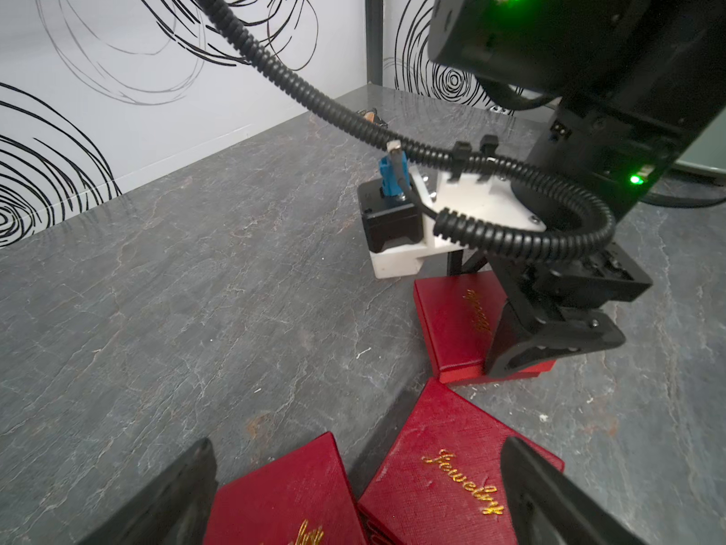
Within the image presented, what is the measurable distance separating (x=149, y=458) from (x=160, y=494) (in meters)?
0.199

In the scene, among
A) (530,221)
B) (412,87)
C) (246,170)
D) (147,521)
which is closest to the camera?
(147,521)

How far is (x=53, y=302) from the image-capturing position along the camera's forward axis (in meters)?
0.321

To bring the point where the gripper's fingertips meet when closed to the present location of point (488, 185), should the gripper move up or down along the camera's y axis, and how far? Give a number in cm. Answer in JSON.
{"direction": "up", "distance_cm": 9.5}

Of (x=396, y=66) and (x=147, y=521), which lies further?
(x=396, y=66)

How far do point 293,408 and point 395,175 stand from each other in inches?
7.16

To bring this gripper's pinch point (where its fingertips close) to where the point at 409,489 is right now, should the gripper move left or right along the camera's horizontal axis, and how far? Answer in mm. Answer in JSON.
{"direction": "right", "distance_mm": 27}

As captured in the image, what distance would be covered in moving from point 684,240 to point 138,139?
2.452 feet

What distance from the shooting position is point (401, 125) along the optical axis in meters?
0.574

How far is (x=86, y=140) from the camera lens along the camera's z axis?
0.443 metres

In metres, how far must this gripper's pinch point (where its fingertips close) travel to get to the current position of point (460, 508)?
0.107

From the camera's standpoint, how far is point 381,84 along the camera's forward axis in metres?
0.789

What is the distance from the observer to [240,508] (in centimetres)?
16.4

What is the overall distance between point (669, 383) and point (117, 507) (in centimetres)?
40.5

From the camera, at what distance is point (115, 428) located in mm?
231

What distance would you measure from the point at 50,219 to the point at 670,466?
2.414 feet

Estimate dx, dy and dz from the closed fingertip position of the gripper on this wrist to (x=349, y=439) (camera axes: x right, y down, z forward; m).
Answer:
(-0.008, 0.062, 0.124)

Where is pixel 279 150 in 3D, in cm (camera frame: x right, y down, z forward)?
(-14.7, -19.9, 53.2)

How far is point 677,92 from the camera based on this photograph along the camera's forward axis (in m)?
0.116

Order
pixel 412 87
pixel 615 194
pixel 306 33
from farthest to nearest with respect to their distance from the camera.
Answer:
1. pixel 412 87
2. pixel 306 33
3. pixel 615 194

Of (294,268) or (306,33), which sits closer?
(294,268)

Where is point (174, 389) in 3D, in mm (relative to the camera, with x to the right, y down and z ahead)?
(-157, 92, 250)

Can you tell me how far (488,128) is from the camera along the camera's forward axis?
0.548 metres

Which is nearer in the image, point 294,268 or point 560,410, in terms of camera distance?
point 560,410

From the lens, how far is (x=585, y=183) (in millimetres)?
145

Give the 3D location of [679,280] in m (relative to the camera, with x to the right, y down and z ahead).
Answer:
(0.308, 0.008, 0.303)

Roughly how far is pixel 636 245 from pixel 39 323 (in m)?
0.632
